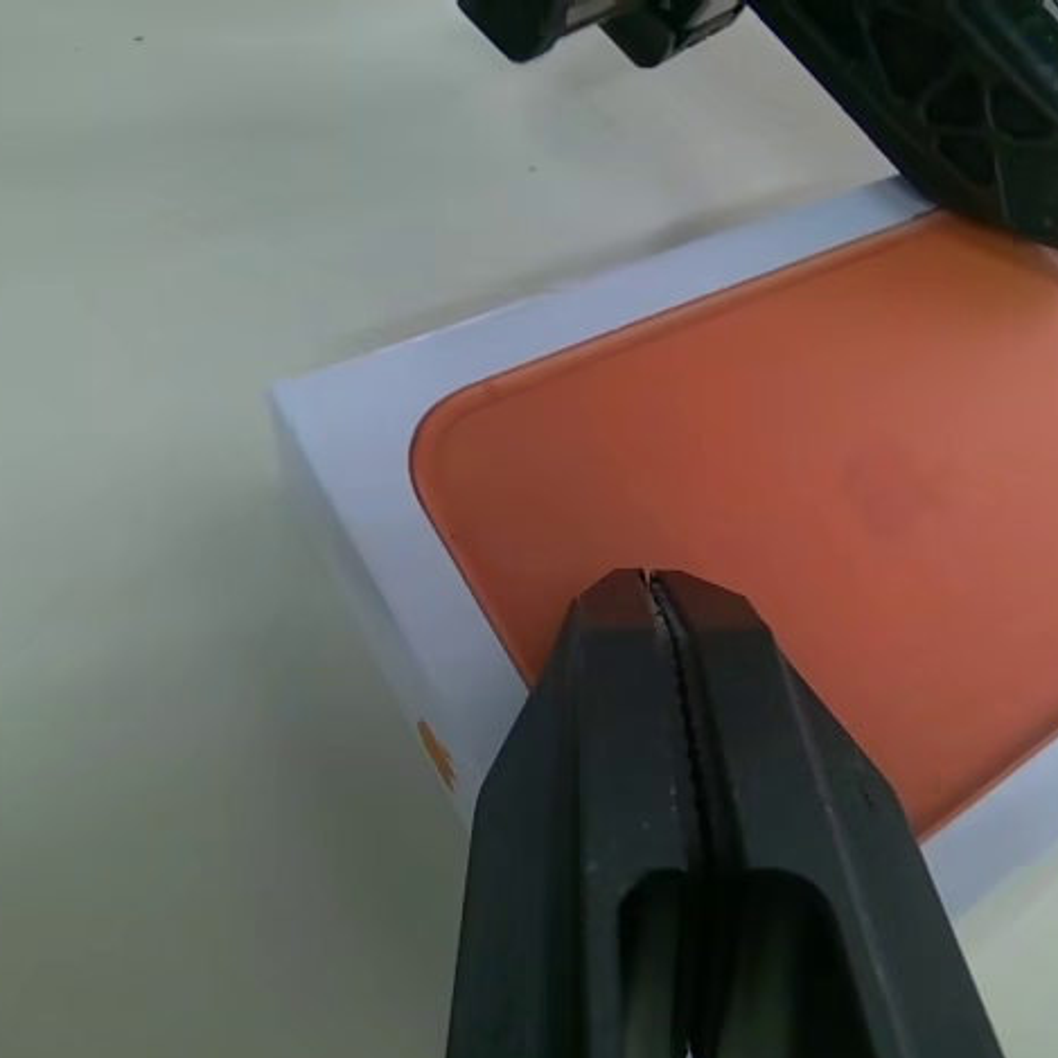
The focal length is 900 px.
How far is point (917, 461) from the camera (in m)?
0.12
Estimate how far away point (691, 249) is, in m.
0.13
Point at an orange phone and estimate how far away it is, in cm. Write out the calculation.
Location: (977, 461)
Edges: (808, 262), (1002, 777)
Apparent size = √((1002 - 808)² + (777 - 262)²) = 550 px
Real size ≈ 7.6 cm
Depth = focal length · real size / apparent size = 900 · 7.6 / 550 = 12.4 cm
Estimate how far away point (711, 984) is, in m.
0.06
